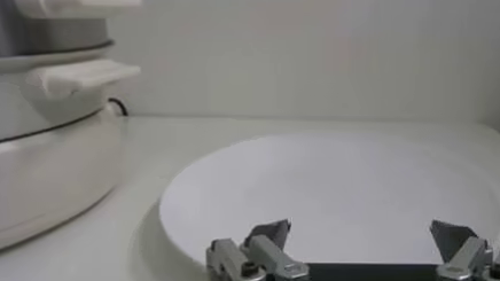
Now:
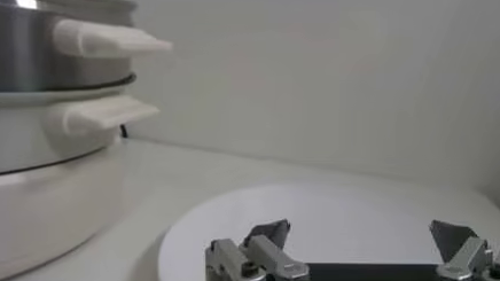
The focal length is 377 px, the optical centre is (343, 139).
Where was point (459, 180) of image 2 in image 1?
[460, 114]
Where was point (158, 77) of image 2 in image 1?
[146, 50]
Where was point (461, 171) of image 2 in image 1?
[461, 104]
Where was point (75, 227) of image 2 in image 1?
[80, 190]
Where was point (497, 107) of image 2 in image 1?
[489, 33]
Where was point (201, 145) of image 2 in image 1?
[200, 112]
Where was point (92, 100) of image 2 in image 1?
[70, 64]
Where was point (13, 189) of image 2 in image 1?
[10, 155]
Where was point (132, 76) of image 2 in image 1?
[111, 42]
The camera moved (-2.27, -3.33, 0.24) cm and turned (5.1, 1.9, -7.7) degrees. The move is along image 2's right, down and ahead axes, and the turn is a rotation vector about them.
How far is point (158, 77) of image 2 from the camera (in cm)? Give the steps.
In image 1: (146, 50)
Lens distortion: small
Without the rotation = (146, 50) rotated by (-5.1, -1.9, 7.7) degrees = (146, 57)
Parallax in y = 57 - 77 = -20 px
Pixels from centre = 57 - 139 = -82 px
Depth = (focal length * move down - pixels from centre * move ahead) / parallax = (377 * (-3.33) - (-82) * 0.24) / (-20) = (-1255.41 - (-19.68)) / (-20) = -1235.73 / (-20) = 61.8 cm
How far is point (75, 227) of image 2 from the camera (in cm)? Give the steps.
In image 1: (80, 190)
Lens distortion: small
Without the rotation = (80, 190) rotated by (-5.1, -1.9, 7.7) degrees = (51, 188)
Parallax in y = 188 - 227 = -39 px
Pixels from centre = 188 - 139 = 49 px
Depth = (focal length * move down - pixels from centre * move ahead) / parallax = (377 * (-3.33) - 49 * 0.24) / (-39) = (-1255.41 - 11.76) / (-39) = -1267.17 / (-39) = 32.5 cm
